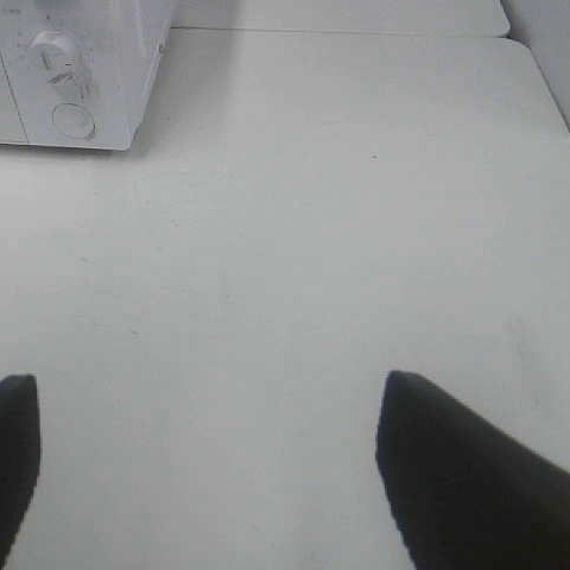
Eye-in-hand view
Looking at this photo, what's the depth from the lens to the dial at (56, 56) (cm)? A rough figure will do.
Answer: It's roughly 44 cm from the lens.
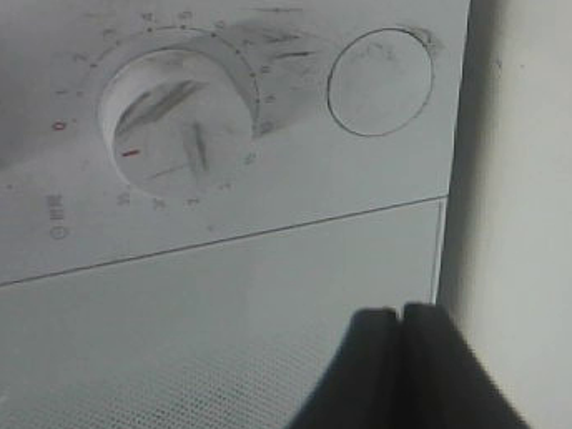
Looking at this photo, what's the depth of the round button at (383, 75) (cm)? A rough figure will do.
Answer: It's roughly 25 cm from the lens.
